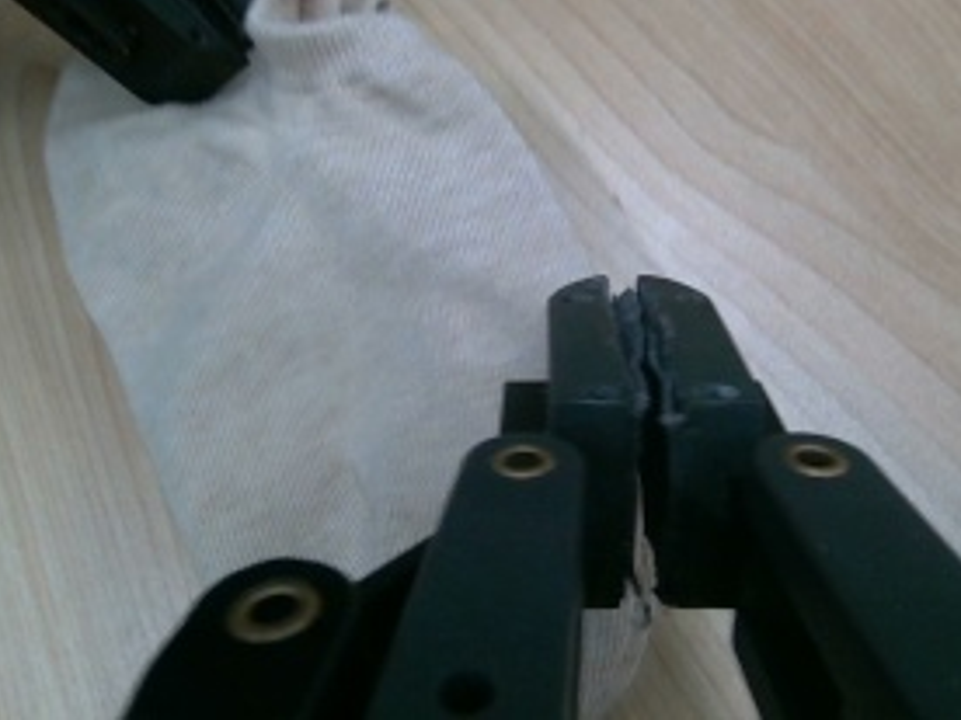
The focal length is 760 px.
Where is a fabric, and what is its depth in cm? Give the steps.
Pixel: (322, 241)
Edges: (116, 366), (531, 159)
Size in the image = sqrt((531 - 116)^2 + (366 - 159)^2) = 464 px
True size: about 8.9 cm
Depth = focal length * true size / size in the image = 760 * 8.9 / 464 = 14.6 cm
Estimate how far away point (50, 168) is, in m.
0.17
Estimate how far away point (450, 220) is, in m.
0.14
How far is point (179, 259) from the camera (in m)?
0.15
